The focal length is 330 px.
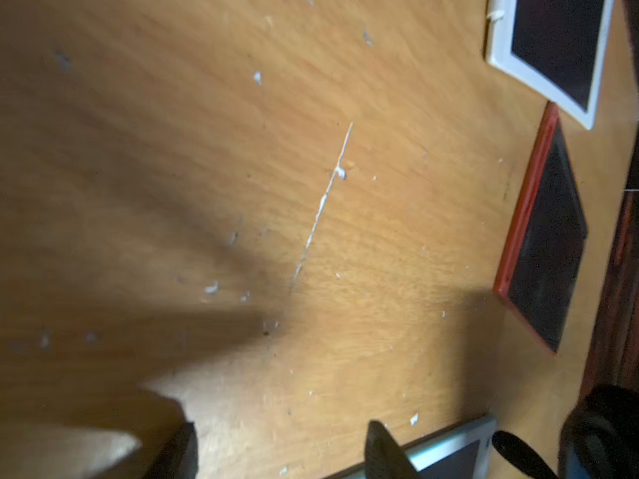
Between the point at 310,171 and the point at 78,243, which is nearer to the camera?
the point at 78,243

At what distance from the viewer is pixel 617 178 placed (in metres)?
0.58

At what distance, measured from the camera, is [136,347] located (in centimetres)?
7.8

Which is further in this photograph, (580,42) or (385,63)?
(580,42)

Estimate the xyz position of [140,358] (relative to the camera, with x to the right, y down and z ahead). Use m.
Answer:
(-0.046, 0.029, 0.079)

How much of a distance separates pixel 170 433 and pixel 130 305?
38 mm

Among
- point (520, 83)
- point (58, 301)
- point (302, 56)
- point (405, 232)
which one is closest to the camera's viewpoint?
point (58, 301)

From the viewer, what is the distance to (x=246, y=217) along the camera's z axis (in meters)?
0.10

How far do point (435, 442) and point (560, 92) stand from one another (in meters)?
0.26

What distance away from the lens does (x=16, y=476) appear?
0.06 metres

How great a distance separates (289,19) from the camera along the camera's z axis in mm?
103

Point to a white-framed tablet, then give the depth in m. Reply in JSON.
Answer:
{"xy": [550, 24], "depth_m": 0.254}

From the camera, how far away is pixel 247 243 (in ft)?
0.33

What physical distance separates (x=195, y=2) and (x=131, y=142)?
3.7 centimetres

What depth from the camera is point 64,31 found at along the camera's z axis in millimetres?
62

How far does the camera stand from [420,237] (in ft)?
0.58

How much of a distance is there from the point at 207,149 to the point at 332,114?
0.168ft

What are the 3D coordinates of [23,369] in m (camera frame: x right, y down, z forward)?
(-0.062, 0.026, 0.061)
